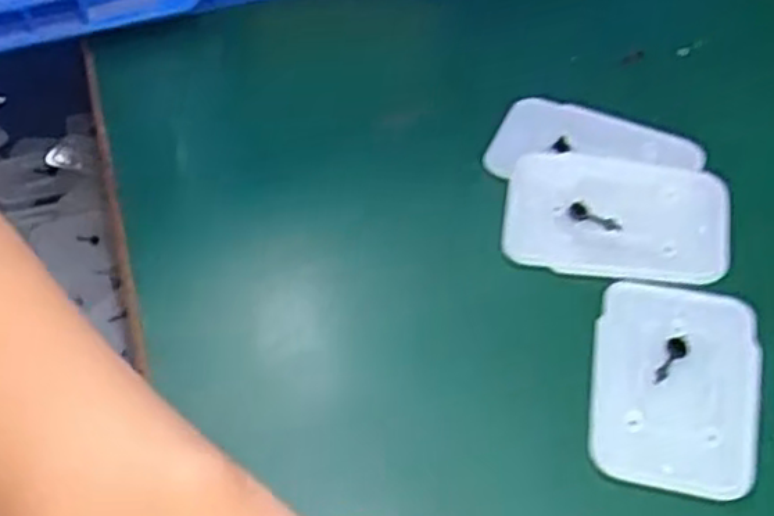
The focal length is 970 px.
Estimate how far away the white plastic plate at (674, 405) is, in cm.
27.9
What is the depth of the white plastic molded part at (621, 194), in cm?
31.9
